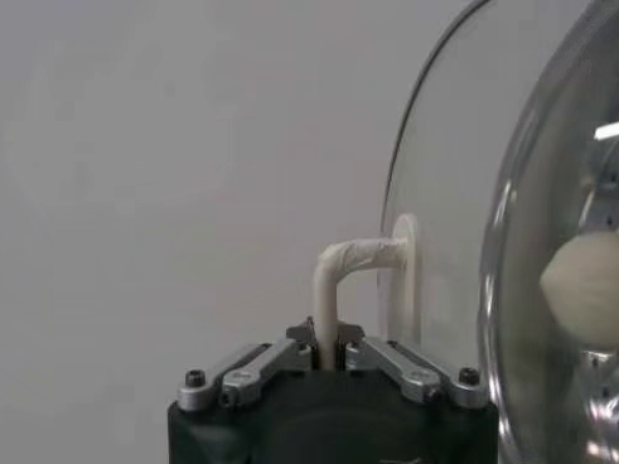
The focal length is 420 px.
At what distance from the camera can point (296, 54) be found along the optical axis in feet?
1.70

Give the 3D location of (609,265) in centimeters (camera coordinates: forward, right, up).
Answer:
(25.2, 18.0, -2.0)

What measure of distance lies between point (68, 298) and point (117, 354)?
0.285ft

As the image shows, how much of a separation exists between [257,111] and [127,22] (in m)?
0.20

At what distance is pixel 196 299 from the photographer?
0.48m

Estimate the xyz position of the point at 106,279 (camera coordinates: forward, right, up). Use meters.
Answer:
(0.474, -0.237, -0.055)

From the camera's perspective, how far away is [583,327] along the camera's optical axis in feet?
0.86

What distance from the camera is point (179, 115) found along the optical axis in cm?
49.8

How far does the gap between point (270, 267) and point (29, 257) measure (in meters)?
0.28

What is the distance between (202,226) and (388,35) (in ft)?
1.09

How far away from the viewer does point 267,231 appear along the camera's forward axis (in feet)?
1.63

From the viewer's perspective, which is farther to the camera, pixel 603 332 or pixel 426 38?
pixel 426 38

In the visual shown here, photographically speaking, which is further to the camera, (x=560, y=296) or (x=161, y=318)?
(x=161, y=318)

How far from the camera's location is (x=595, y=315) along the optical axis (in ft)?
0.83

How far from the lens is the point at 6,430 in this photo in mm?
452

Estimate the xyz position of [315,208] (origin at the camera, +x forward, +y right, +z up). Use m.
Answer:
(0.503, 0.007, 0.028)

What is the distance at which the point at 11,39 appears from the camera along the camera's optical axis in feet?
1.59

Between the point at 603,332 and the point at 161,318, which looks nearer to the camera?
the point at 603,332

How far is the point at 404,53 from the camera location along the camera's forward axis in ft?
1.72

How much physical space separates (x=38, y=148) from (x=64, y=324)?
20.9cm

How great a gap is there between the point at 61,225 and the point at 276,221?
252 mm
